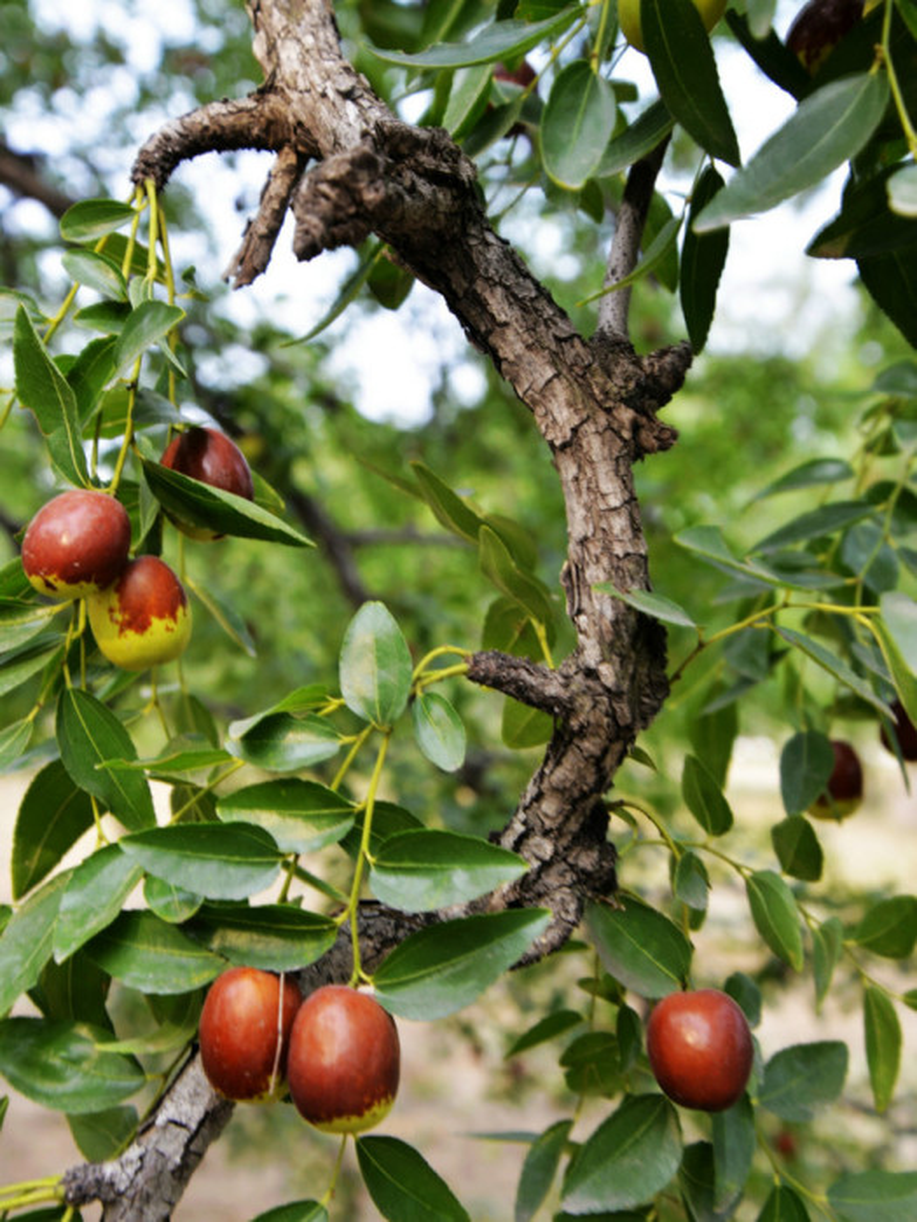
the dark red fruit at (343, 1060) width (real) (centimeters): 2.5
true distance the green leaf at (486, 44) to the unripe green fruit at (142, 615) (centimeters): 16.4
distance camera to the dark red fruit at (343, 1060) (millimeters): 346
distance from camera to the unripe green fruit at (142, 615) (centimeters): 40.2
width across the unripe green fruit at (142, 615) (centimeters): 2.7
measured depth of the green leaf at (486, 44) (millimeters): 387
